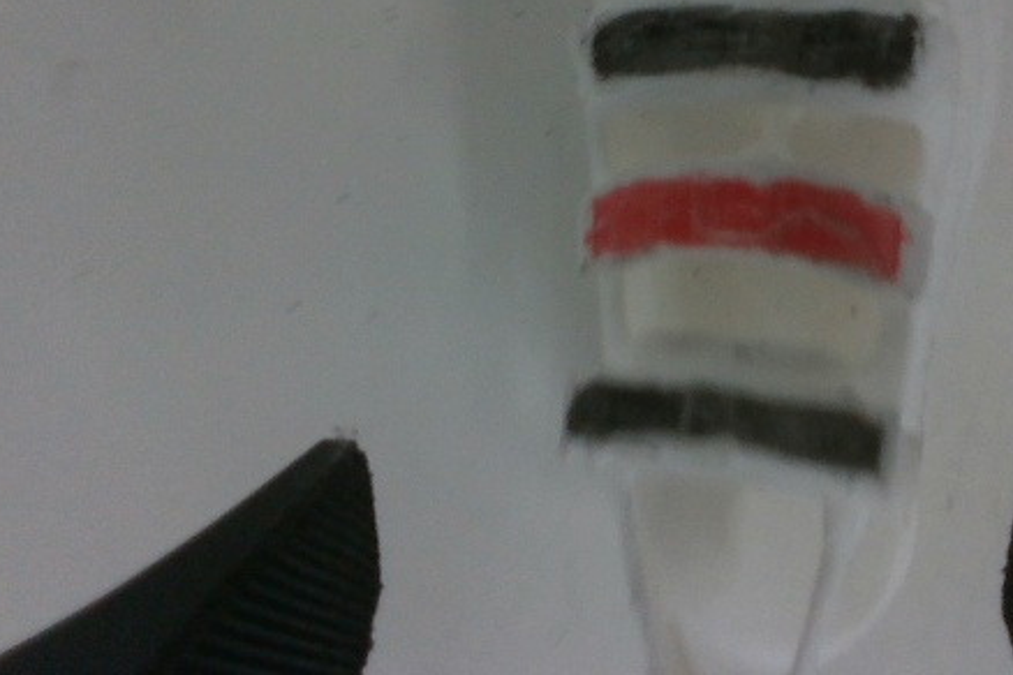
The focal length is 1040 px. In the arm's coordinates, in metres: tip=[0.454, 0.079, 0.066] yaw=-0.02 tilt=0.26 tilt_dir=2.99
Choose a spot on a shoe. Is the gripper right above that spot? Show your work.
Shoe: pixel (750, 283)
Where the gripper would land: (700, 490)
Gap right in the picture ≈ 0.004 m
Gap up in the picture ≈ 0.027 m
Picture right, in the arm's axes = (cos(yaw), sin(yaw)) = (cos(-0.02), sin(-0.02)) = (1.000, -0.020)
Picture up, in the arm's axes = (-sin(yaw), cos(yaw)) = (0.020, 1.000)
Move = gap right × picture right + gap up × picture up = 0.004 × (1.000, -0.020) + 0.027 × (0.020, 1.000) = (0.005, 0.027) m
Target = tip + move = (0.454, 0.079) + (0.005, 0.027) = (0.459, 0.106) m
Distance to move = √(0.005² + 0.027²) = 0.027 m
Lined up (within 0.02 m)? 0.027 ≥ 0.02, so no
